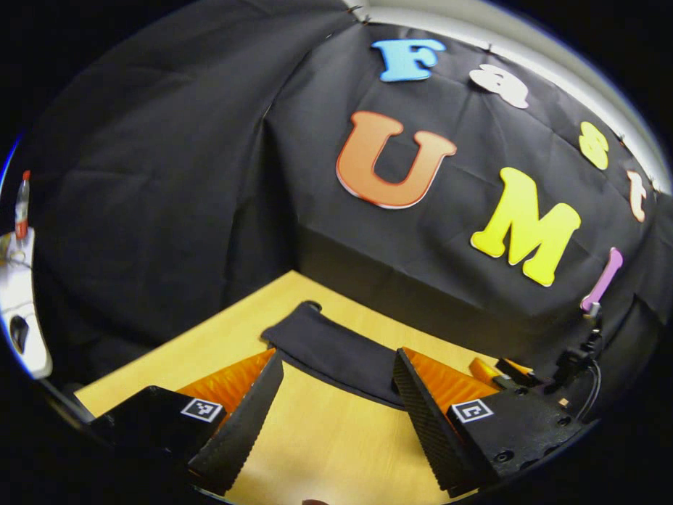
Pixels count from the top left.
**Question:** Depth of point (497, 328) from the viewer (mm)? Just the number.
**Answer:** 594

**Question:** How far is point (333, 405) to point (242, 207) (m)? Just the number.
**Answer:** 0.683

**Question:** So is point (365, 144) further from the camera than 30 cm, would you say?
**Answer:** yes

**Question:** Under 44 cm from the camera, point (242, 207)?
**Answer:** no

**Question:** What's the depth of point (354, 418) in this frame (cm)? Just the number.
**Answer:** 27.9

